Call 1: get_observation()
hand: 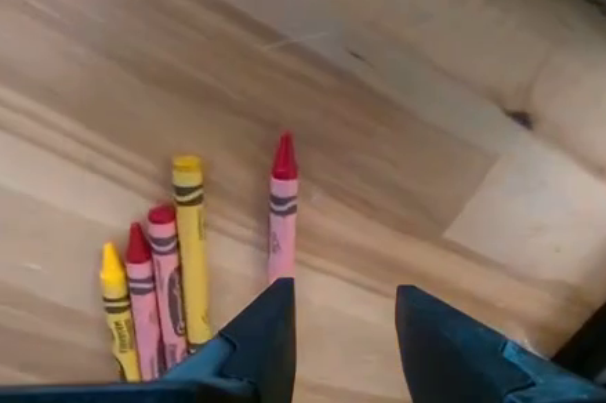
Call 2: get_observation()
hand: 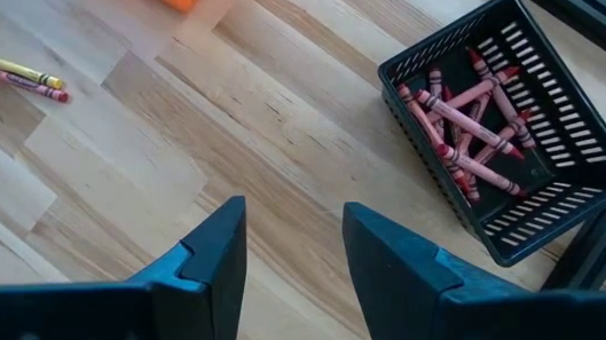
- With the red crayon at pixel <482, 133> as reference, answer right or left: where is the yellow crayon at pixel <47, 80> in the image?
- left
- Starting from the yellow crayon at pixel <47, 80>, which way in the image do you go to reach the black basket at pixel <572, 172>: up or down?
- down
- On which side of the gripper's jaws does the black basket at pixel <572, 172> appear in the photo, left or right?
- right
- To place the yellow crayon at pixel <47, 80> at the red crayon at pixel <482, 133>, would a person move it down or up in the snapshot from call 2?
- down
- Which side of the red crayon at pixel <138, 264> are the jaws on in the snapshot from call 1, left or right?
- right
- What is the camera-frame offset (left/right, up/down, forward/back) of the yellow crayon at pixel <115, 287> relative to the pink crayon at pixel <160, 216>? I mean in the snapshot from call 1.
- left: 1.7 centimeters, down: 2.3 centimeters, forward: 0.6 centimeters
